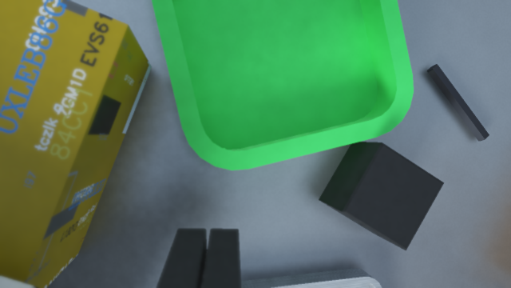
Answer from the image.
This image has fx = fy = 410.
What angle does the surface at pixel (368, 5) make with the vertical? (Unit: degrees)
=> 0
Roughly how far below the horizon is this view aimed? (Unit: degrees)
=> 81
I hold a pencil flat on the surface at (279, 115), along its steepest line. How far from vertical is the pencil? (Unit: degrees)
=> 90
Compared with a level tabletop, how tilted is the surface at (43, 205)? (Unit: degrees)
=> 0
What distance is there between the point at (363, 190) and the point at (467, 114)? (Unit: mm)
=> 63
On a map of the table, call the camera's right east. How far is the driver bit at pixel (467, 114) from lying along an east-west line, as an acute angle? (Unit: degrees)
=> 50
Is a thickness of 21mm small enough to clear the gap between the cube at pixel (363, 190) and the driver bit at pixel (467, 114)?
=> Yep
